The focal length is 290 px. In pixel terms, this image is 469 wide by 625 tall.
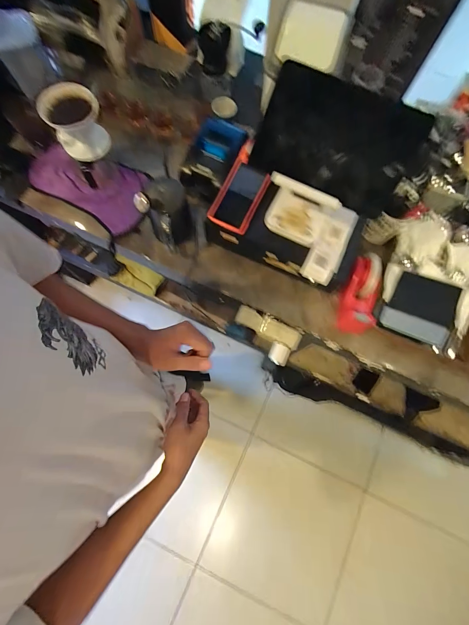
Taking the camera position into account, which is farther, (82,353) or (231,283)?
(231,283)

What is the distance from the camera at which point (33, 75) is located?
0.68m

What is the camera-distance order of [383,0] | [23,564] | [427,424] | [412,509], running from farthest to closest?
[412,509], [427,424], [383,0], [23,564]

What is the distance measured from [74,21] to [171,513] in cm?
173.0

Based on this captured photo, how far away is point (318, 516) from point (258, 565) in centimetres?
42.3

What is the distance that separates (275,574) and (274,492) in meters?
0.38

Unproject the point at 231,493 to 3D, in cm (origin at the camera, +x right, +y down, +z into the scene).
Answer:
(-2.1, 116.3, 184.3)

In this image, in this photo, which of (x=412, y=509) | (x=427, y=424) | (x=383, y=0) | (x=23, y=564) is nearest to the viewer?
(x=23, y=564)

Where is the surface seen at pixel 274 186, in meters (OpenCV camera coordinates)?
(0.083, -0.263, 0.602)

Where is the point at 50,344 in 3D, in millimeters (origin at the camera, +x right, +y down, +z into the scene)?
(-157, 27, 246)

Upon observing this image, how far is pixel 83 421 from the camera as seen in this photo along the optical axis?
27.2 centimetres

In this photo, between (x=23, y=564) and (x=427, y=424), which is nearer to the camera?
(x=23, y=564)

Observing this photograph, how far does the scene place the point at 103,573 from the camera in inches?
14.57

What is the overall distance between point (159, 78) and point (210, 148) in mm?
303

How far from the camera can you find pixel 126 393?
356 millimetres

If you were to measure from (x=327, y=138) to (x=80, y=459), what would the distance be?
0.62 m

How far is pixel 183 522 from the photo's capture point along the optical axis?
4.223ft

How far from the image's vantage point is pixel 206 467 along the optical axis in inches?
53.95

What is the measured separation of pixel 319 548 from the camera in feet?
5.12

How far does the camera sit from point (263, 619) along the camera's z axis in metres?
1.51

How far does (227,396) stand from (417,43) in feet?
4.57

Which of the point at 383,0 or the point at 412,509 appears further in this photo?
the point at 412,509

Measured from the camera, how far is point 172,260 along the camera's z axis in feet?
2.32
